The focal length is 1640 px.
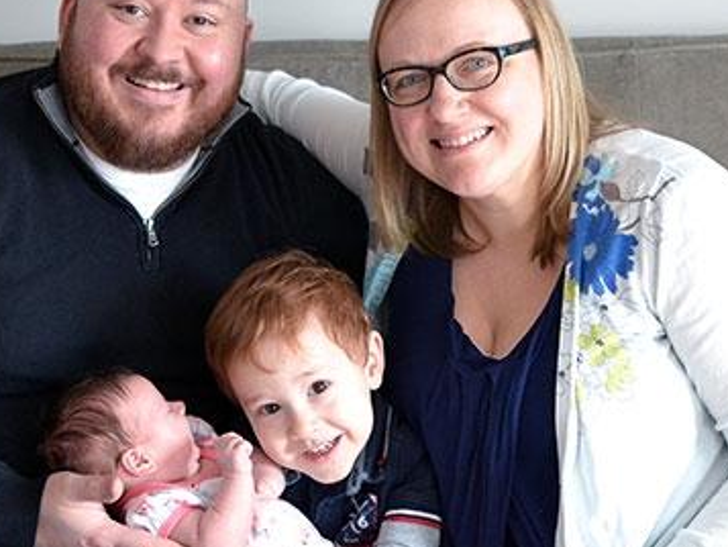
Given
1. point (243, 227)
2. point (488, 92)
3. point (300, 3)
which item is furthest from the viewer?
point (300, 3)

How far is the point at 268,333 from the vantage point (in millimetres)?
1898

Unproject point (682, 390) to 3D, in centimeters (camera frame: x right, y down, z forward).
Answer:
(36, 13, 187)

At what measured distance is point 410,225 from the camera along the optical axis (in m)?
2.04

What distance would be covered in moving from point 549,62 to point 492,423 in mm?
425

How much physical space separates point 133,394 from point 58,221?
0.26m

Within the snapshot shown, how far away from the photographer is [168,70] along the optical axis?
2074 millimetres

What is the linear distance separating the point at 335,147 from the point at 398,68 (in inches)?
14.8

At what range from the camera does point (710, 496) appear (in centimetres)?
189

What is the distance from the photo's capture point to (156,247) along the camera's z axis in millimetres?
2094

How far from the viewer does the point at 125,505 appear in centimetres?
192

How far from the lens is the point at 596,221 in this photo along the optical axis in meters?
1.87

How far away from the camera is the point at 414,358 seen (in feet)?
6.69

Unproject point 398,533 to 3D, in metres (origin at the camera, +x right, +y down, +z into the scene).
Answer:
(0.04, 0.31, 1.98)

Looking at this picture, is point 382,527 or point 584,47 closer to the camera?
point 382,527

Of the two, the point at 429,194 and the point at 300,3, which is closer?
the point at 429,194

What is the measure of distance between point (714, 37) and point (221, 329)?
3.03 feet

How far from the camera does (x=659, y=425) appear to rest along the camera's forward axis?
1.86 metres

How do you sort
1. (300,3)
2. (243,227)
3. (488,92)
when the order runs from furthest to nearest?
(300,3)
(243,227)
(488,92)

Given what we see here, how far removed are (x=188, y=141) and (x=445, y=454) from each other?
0.52 meters

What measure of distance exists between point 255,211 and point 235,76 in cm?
18

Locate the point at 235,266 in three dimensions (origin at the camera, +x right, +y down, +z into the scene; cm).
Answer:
(-17, -1, 214)

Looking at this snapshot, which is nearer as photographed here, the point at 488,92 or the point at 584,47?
the point at 488,92
